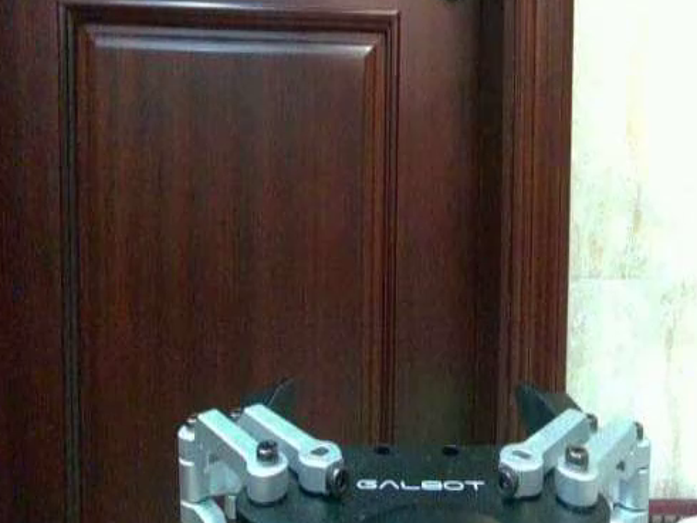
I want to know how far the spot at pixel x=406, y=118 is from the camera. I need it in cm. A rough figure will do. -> 62
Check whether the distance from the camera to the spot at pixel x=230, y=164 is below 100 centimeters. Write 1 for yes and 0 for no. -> 1
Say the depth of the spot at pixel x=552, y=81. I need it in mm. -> 503
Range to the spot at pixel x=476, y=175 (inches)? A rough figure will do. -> 25
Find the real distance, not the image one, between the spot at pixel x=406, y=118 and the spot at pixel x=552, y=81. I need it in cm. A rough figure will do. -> 20
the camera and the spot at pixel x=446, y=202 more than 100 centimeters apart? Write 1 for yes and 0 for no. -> 0
